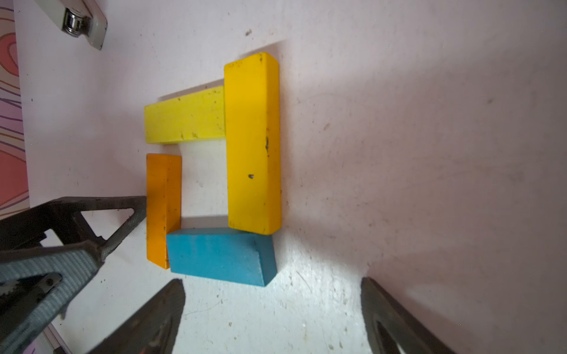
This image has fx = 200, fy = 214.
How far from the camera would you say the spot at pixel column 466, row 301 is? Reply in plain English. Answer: The estimated depth of the spot at pixel column 466, row 301 from the camera is 3.3 inches.
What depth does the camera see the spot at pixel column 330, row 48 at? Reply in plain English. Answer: The z-distance from the camera to the spot at pixel column 330, row 48 is 4.0 inches.
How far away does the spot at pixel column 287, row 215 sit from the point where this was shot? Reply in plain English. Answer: The spot at pixel column 287, row 215 sits 4.8 inches from the camera.
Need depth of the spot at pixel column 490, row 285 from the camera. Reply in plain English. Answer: The picture puts the spot at pixel column 490, row 285 at a depth of 3.1 inches.
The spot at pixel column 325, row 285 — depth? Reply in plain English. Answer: From where the picture was taken, the spot at pixel column 325, row 285 is about 4.4 inches away.
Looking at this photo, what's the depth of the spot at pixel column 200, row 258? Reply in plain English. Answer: In this image, the depth of the spot at pixel column 200, row 258 is roughly 5.5 inches.
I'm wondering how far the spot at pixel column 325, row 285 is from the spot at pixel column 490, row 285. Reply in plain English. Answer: Between the spot at pixel column 490, row 285 and the spot at pixel column 325, row 285, the distance is 2.7 inches.
